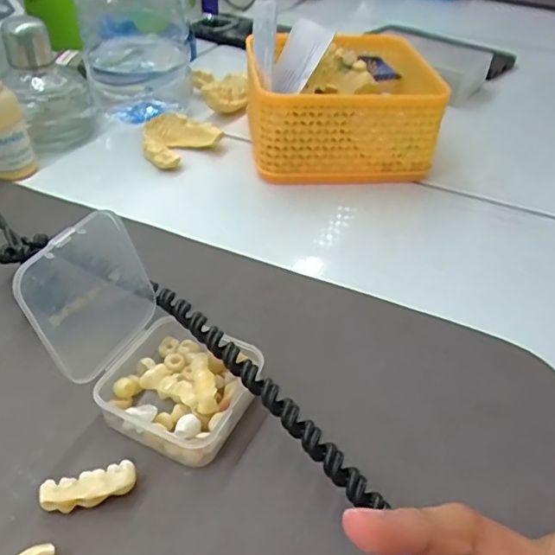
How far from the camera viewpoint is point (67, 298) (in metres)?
0.256

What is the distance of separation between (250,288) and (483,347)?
0.402ft

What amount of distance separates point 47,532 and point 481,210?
0.314m

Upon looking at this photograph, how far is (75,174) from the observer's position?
464 mm

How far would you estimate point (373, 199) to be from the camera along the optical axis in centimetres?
38.3

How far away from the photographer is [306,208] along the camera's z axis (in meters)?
0.408

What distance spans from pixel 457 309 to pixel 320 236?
4.57 inches

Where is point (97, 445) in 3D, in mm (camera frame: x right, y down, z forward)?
(-72, 67, 214)

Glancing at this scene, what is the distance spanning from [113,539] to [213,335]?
8.3cm

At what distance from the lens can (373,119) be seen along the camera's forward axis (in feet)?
1.171

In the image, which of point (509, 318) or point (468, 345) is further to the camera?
point (509, 318)

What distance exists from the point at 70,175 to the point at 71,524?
0.344 metres

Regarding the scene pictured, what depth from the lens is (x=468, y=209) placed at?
37.0 cm

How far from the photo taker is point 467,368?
0.252 metres

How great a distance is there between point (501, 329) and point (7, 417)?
317mm

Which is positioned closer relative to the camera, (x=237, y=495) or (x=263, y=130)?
(x=237, y=495)

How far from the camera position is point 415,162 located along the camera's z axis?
380 mm

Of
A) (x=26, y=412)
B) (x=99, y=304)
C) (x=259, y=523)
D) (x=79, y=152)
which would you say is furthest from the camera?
(x=79, y=152)

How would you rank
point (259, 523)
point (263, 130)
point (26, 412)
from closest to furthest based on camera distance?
1. point (259, 523)
2. point (26, 412)
3. point (263, 130)

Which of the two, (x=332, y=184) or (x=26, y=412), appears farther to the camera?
(x=332, y=184)

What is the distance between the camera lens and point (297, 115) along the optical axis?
1.143 feet

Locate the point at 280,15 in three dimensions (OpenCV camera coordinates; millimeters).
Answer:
(4, -383, 788)

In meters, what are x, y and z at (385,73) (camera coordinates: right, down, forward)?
(0.088, -0.167, 0.442)
